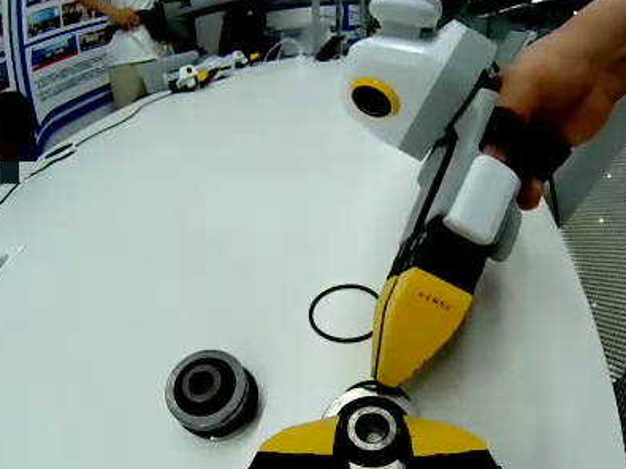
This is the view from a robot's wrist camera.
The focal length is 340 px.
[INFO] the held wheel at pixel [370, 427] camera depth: 5 inches
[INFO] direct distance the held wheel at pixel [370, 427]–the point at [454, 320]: 2 inches
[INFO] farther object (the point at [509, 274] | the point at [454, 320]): The point at [509, 274]
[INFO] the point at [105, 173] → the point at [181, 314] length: 15 inches
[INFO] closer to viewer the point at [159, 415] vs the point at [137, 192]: The point at [159, 415]
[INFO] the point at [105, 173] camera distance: 18 inches
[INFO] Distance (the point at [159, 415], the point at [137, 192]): 12 inches
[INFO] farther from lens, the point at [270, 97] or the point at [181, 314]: The point at [270, 97]
